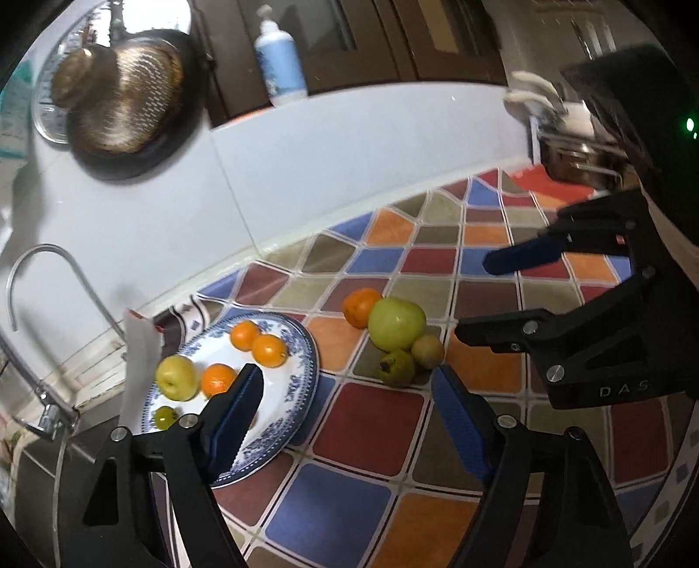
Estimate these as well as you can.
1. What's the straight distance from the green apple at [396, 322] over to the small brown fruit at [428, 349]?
Approx. 3 centimeters
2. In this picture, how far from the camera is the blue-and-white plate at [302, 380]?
Approx. 22 centimeters
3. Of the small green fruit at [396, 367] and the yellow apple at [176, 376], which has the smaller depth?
The small green fruit
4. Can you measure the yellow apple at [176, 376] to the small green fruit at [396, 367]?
Approx. 21 centimeters
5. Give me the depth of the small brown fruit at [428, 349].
Approx. 20 centimeters
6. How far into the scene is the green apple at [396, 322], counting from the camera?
Approx. 21 centimeters
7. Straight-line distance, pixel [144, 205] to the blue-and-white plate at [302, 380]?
Approx. 32 centimeters
